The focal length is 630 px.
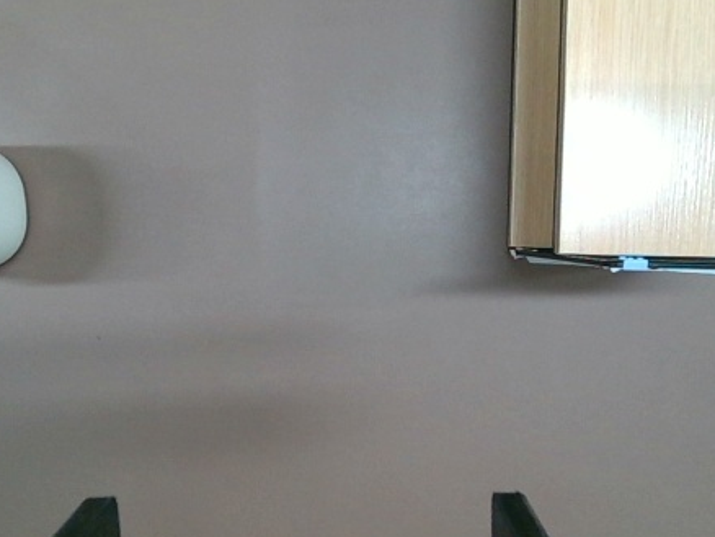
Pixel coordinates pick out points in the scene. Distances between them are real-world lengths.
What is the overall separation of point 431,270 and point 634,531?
356 millimetres

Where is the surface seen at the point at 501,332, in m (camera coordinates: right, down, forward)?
(0.149, 0.066, 0.651)

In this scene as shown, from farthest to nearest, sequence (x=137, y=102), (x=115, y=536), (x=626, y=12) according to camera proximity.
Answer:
1. (x=137, y=102)
2. (x=626, y=12)
3. (x=115, y=536)

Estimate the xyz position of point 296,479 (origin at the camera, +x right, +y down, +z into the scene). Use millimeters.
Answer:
(-65, 222, 658)

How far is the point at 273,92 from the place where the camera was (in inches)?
24.84

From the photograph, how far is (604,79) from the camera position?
483 millimetres

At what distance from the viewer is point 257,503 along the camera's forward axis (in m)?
0.659

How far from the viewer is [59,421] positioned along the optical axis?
2.132ft

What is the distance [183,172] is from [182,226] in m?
0.054

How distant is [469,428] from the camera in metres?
0.658

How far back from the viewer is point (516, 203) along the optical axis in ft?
2.063

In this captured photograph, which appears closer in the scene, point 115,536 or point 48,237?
point 115,536

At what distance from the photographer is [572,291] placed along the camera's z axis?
2.132 ft

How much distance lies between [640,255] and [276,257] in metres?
0.340

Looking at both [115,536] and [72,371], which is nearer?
[115,536]

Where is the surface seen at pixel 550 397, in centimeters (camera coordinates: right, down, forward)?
(20.2, 13.5, 65.7)

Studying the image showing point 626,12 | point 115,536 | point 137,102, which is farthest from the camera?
point 137,102

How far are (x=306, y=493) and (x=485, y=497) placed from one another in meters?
0.190

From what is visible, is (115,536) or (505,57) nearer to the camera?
(115,536)

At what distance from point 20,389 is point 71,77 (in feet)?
1.066

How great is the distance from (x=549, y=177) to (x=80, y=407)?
0.532m

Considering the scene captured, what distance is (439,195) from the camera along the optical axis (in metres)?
0.641

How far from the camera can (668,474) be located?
2.179 ft
